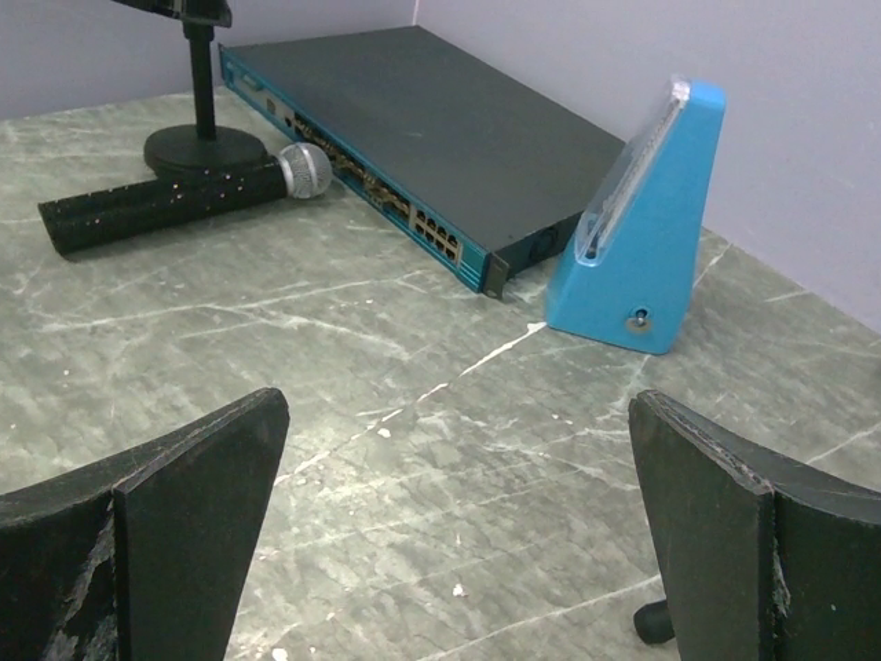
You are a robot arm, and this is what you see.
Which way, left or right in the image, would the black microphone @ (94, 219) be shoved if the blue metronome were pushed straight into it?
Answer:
Left
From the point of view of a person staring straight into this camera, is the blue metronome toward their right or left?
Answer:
Left
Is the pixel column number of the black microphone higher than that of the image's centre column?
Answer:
No
